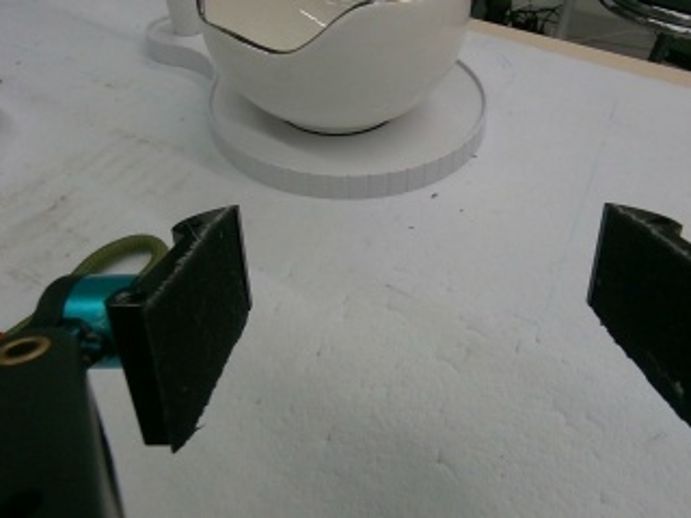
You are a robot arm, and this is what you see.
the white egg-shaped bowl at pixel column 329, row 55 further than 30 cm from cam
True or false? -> false
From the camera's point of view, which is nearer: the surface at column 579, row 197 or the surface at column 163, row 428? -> the surface at column 163, row 428
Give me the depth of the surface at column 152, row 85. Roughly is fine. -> 32 cm
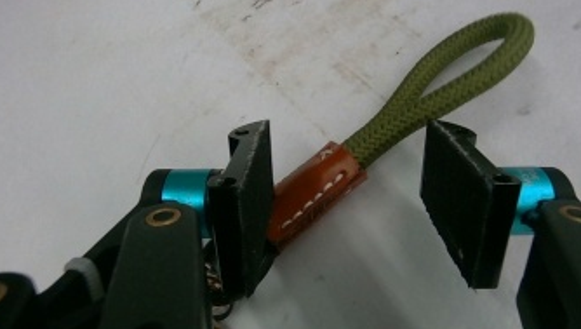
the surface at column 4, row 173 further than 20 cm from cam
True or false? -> false
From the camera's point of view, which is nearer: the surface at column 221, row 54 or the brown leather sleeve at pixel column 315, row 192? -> the brown leather sleeve at pixel column 315, row 192
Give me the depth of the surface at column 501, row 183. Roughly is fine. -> 7 cm
